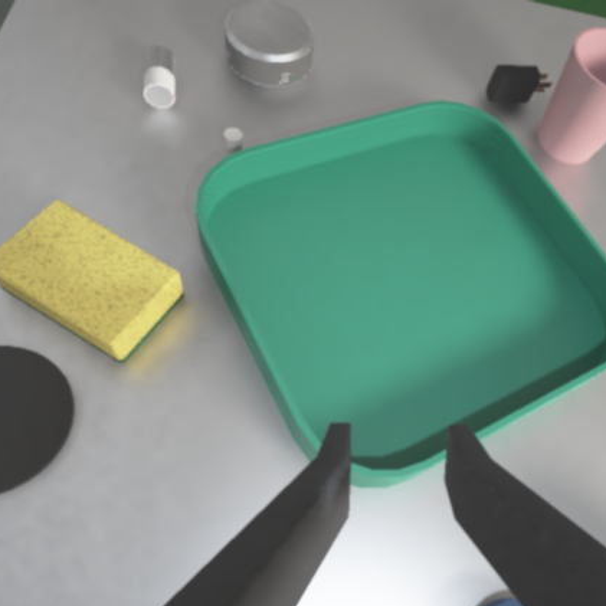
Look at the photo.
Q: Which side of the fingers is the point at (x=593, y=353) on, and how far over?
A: right: 190 millimeters
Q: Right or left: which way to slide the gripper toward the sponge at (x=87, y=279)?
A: left
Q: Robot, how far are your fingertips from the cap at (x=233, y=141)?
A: 398 millimeters
